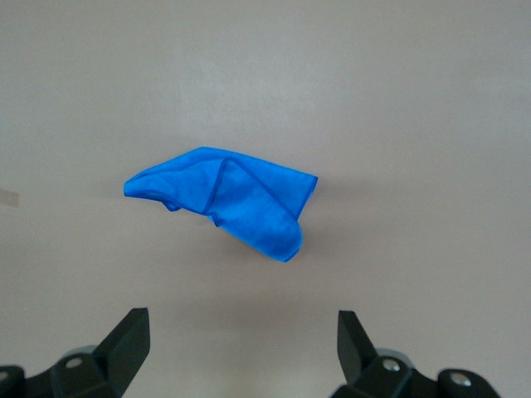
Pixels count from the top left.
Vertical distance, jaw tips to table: 35 cm
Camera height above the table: 50 cm
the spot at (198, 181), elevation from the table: 2 cm
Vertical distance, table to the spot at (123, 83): 0 cm
